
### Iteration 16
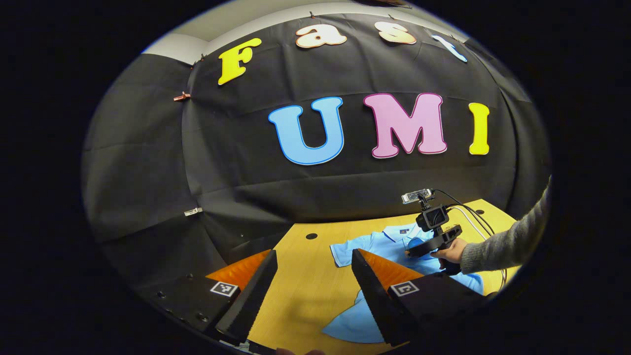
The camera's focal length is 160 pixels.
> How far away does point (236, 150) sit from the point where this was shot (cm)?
approximately 67.0 cm
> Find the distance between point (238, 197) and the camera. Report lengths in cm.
approximately 73.6 cm
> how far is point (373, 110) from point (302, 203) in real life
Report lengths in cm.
approximately 55.4 cm
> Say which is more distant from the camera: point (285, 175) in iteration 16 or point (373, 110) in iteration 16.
point (285, 175) in iteration 16

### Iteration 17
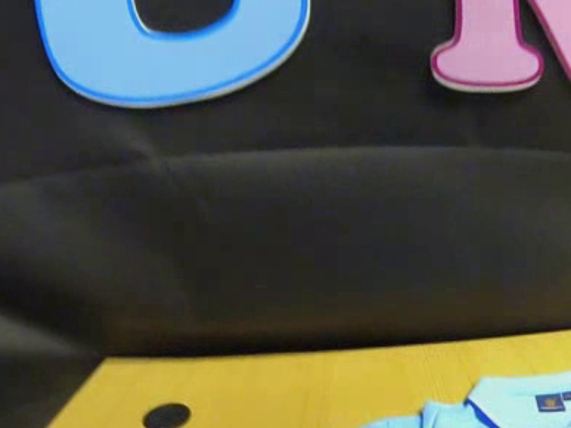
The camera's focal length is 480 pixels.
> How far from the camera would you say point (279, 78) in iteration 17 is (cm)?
approximately 39.1 cm

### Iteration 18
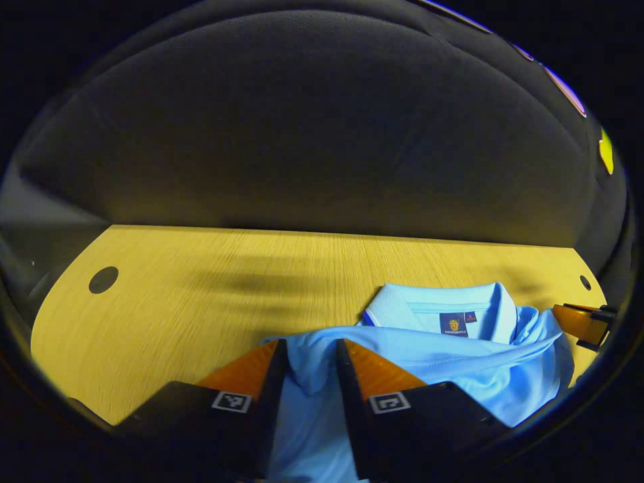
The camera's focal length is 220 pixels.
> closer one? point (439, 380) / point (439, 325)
point (439, 380)
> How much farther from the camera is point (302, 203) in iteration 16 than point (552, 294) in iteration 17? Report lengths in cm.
25.8 cm
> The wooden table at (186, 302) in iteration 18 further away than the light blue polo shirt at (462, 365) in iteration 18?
yes
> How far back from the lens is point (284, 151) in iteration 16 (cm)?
approximately 63.4 cm
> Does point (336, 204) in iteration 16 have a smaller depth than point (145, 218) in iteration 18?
no
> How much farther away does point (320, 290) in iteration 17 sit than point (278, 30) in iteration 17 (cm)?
approximately 11.5 cm
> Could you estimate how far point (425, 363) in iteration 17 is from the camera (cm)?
approximately 48.9 cm
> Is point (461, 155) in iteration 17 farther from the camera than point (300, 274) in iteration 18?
yes
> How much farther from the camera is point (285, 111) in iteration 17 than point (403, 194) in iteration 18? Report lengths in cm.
20.7 cm
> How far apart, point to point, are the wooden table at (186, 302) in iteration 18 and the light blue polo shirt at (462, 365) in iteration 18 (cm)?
approximately 22.9 cm
